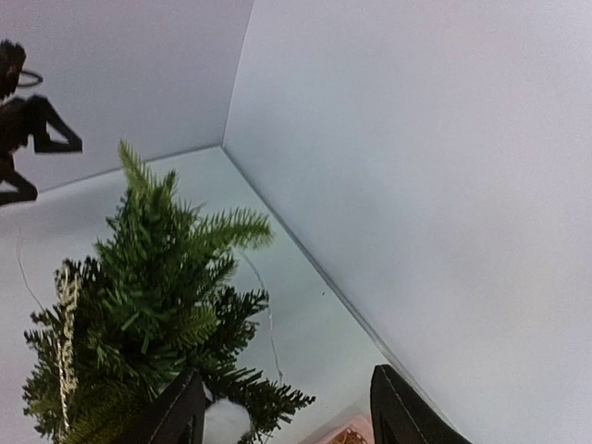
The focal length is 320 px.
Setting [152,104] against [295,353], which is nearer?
[295,353]

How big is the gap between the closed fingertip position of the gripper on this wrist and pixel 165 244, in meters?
0.102

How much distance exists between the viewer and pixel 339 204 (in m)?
0.578

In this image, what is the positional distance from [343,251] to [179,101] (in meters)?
0.484

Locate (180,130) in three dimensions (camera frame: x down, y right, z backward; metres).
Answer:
(-0.222, -0.264, -0.721)

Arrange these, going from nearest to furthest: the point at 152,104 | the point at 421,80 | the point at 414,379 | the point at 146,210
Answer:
the point at 146,210 → the point at 421,80 → the point at 414,379 → the point at 152,104

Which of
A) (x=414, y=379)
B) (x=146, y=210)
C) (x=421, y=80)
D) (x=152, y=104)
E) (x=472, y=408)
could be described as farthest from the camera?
(x=152, y=104)

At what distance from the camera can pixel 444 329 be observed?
0.467 metres

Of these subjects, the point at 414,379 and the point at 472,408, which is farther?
the point at 414,379

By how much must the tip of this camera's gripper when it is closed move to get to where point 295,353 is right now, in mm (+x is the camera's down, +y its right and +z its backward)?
(176, 11, -428)

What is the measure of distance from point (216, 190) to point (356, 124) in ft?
1.224

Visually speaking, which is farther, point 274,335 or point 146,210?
point 274,335

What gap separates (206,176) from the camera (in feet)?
2.455

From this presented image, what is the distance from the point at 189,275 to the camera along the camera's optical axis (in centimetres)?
17.2

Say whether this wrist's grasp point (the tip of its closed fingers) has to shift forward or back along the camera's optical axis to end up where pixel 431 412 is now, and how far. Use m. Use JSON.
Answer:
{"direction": "back", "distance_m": 0.029}

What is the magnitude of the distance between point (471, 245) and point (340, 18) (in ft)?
1.316

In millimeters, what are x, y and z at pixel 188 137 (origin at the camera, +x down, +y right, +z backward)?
(-213, -253, -750)

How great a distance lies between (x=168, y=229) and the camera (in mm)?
161

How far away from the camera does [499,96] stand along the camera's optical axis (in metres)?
0.301

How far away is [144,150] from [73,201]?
0.208m

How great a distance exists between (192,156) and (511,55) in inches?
28.23

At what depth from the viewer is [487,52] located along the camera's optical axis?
0.959 feet

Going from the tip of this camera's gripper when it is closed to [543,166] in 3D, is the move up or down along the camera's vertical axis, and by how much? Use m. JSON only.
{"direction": "up", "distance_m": 0.118}

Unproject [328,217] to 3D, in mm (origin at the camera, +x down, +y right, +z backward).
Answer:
(-9, 76, -611)

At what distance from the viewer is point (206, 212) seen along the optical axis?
673 mm

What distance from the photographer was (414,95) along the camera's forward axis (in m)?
0.393

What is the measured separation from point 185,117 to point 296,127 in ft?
0.934
